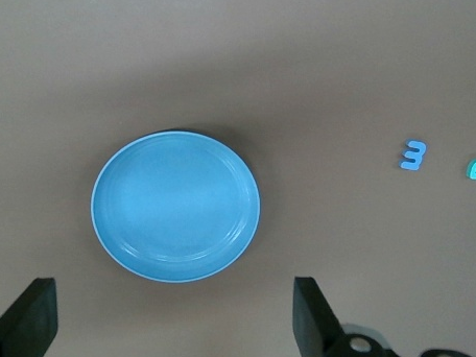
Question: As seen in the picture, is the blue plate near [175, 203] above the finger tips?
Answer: Yes.

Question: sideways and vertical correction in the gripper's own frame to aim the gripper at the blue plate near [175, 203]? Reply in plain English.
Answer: Aligning the claw with the blue plate near [175, 203] in the gripper's frame takes 2.1 centimeters to the left and 5.0 centimeters down.

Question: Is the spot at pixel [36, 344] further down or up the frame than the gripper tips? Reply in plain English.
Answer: In the frame, the spot at pixel [36, 344] appears further down.

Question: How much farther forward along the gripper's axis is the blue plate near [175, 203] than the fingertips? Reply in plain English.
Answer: Along the tool axis, the blue plate near [175, 203] sits beyond the tool tip by 32.4 centimeters.

